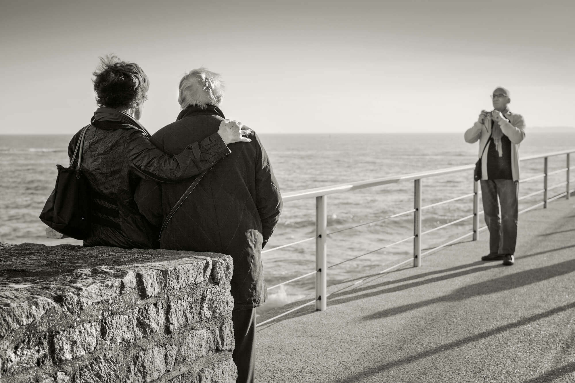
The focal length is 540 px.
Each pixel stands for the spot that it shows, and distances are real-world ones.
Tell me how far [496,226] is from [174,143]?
4.33 meters

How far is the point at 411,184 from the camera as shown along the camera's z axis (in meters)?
33.6

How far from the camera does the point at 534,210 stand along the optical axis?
948 cm

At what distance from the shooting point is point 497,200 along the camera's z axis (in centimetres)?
590

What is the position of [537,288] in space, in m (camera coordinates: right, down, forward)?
(2.17, 0.84, 4.68)

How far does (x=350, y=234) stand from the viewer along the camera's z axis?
55.3ft

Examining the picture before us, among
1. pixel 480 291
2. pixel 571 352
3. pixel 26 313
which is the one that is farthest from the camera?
pixel 480 291

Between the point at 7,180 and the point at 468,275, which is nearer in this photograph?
the point at 468,275

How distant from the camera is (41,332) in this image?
1514 mm

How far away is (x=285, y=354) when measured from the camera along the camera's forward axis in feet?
11.1

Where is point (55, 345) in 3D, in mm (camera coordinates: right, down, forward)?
(-664, 440, 1546)

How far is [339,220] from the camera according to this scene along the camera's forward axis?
68.6 ft

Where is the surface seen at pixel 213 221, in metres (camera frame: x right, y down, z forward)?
(-0.33, 0.13, 2.39)

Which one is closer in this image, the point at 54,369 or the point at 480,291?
the point at 54,369

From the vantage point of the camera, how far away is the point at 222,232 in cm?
238

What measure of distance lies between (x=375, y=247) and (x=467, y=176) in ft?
82.2

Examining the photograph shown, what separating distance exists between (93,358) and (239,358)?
3.27 ft

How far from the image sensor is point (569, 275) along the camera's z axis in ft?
16.7

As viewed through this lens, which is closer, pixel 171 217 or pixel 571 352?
pixel 171 217

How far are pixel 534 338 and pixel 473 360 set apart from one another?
1.98 feet

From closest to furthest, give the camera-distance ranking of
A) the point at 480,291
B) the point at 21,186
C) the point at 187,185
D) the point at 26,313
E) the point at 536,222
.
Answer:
the point at 26,313 < the point at 187,185 < the point at 480,291 < the point at 536,222 < the point at 21,186

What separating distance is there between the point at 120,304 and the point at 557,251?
5737 millimetres

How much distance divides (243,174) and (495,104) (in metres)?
3.97
